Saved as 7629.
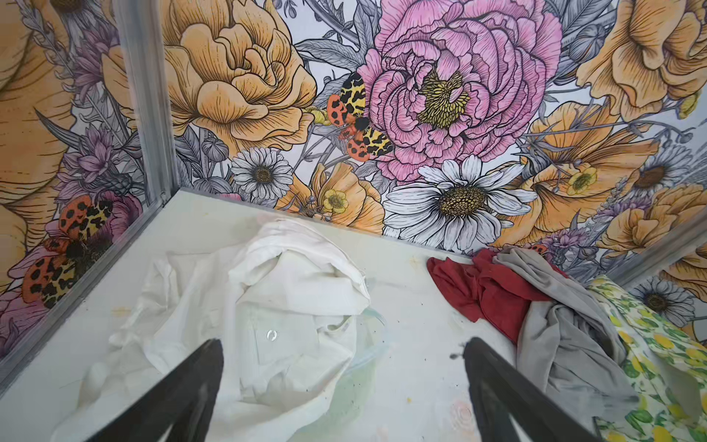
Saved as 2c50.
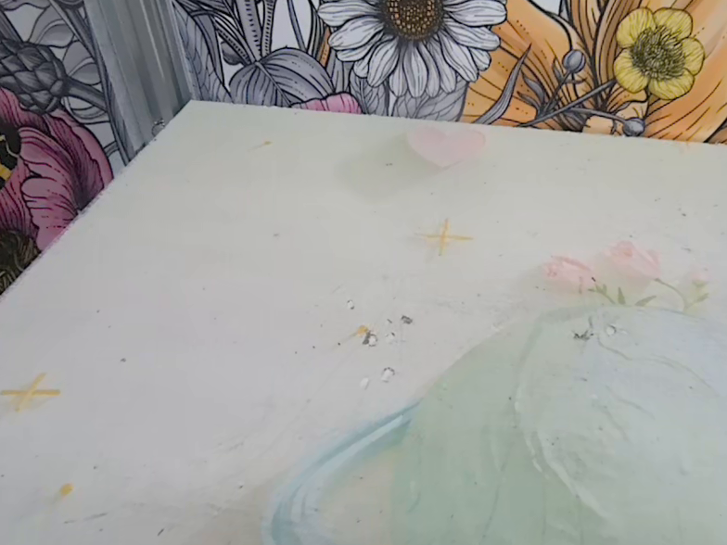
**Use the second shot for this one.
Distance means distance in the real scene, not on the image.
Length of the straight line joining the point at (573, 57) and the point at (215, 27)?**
0.257 meters

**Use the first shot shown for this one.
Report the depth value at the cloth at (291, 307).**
0.279 meters

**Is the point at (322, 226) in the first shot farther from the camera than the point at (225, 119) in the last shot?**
yes

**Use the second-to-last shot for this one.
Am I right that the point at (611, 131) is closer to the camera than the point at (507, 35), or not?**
no

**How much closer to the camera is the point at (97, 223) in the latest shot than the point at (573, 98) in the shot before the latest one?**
0.081 meters

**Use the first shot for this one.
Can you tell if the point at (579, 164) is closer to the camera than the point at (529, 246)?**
yes

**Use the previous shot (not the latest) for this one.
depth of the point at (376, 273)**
0.505 meters

